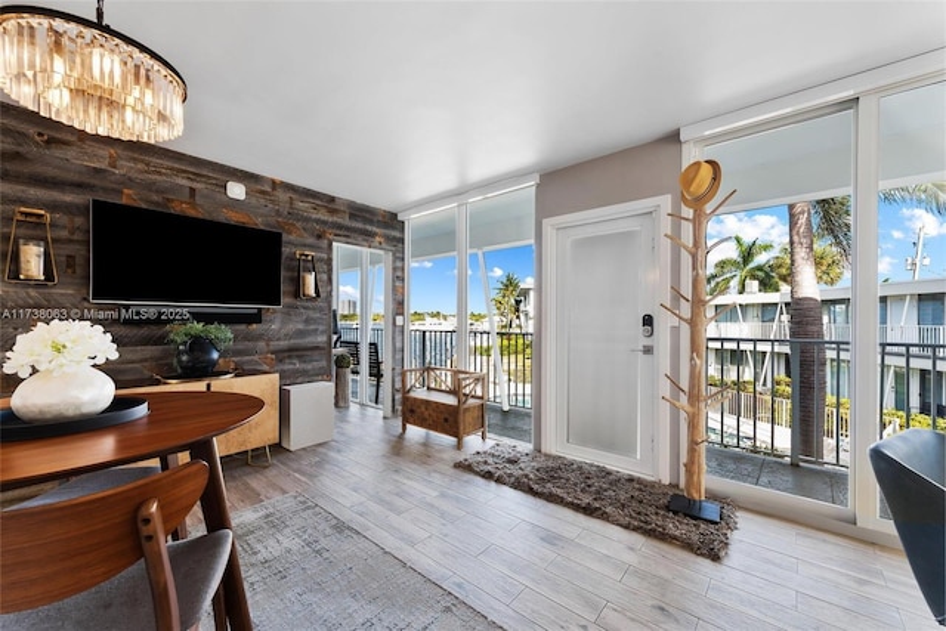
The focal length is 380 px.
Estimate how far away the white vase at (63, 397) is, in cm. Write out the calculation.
Edges: (9, 402), (115, 387)
True span: about 32.2 cm
Span in pixels = sqrt((115 - 9)^2 + (402 - 387)^2) = 107 px
Distance from the camera = focal length * true span / span in pixels = 380 * 32.2 / 107 = 114.4 cm
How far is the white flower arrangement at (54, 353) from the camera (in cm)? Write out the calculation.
Edges: (2, 364), (116, 344)
True span: about 34.7 cm
Span in pixels = sqrt((116 - 2)^2 + (364 - 344)^2) = 116 px
Distance from the camera = focal length * true span / span in pixels = 380 * 34.7 / 116 = 113.7 cm
